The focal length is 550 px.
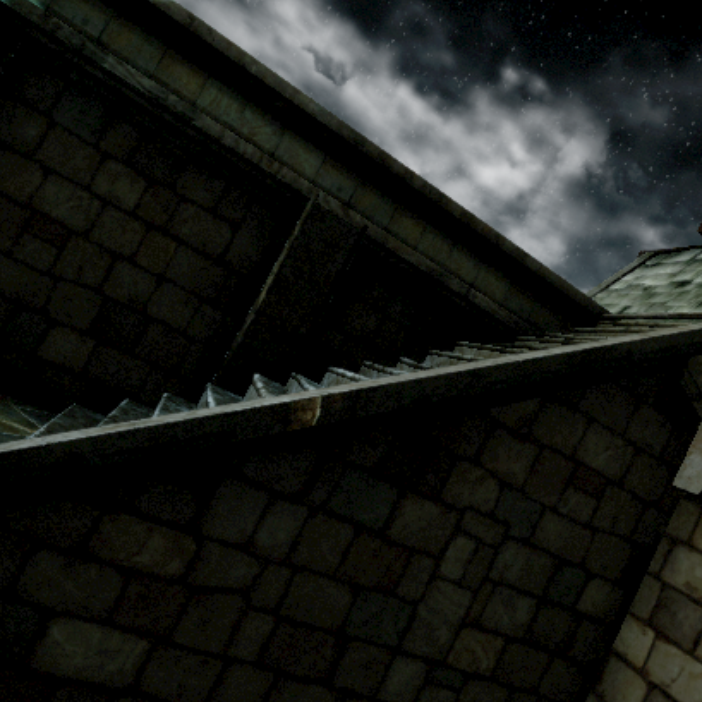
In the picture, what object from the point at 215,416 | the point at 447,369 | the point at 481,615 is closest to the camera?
the point at 215,416

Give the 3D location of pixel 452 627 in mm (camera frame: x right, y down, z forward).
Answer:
(750, 2036, 3850)

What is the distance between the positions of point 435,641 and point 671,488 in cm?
235

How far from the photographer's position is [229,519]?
136 inches

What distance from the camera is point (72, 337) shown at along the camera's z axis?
5604 millimetres

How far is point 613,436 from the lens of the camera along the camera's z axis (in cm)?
410

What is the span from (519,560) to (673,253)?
14205mm

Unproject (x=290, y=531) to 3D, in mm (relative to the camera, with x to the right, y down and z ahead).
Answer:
(-367, 1162, 3542)

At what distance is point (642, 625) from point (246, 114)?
5.81 m

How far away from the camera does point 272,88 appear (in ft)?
18.1

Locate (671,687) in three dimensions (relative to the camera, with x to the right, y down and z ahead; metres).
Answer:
(2.36, 2.48, 3.61)

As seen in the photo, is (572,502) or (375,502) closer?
(375,502)

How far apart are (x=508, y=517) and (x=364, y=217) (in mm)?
3484

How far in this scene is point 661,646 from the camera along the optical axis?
3.82m

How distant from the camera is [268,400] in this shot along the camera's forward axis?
11.2 ft

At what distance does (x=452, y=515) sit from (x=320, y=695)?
150 cm

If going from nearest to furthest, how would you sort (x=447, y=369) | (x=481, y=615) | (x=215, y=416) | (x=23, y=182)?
(x=215, y=416) < (x=447, y=369) < (x=481, y=615) < (x=23, y=182)

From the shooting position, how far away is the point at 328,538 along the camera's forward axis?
11.8 feet

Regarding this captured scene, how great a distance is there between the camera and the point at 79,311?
5.61 metres

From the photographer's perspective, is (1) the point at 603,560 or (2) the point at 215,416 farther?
(1) the point at 603,560

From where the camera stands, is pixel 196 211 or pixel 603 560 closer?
pixel 603 560

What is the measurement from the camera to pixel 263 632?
11.6 feet

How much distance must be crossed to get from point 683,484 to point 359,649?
2.65m
